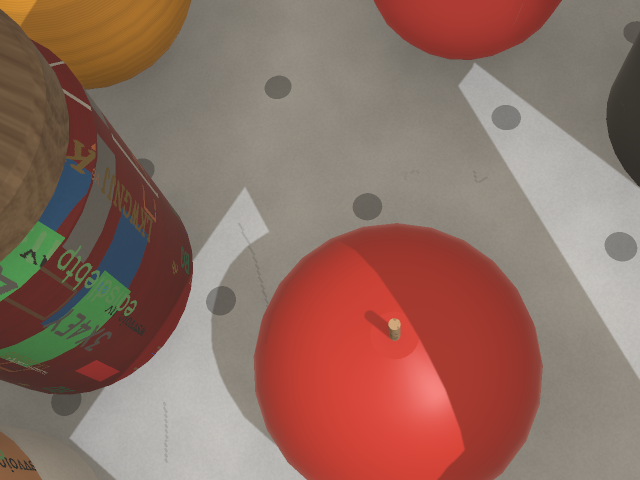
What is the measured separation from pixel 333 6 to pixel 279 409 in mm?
168

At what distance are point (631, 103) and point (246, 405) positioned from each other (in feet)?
0.500

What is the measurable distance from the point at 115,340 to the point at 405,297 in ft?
0.284

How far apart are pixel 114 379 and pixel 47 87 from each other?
4.20 inches

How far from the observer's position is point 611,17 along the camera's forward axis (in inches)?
10.30

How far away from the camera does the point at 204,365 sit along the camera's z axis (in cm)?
23.1

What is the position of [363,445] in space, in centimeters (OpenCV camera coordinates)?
(1.0, 4.5, 15.8)

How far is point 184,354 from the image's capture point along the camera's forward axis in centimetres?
23.3

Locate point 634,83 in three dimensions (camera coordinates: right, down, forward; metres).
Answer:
(0.096, -0.048, 0.218)

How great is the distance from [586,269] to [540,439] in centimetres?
5.6

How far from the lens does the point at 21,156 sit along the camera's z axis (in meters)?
0.139

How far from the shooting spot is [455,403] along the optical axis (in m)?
0.156

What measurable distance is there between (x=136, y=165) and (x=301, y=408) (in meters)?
0.081

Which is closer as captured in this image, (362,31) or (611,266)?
(611,266)

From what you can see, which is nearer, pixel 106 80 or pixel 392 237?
pixel 392 237

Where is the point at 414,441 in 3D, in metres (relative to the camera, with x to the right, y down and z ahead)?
(0.021, 0.044, 0.156)

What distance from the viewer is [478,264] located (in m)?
0.174

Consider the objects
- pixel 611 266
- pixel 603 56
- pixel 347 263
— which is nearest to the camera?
pixel 347 263

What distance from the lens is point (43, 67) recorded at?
0.149 metres

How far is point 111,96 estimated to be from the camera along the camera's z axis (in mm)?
271

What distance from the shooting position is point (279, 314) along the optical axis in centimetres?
17.5

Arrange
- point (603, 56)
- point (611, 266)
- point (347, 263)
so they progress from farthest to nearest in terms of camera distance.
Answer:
point (603, 56), point (611, 266), point (347, 263)
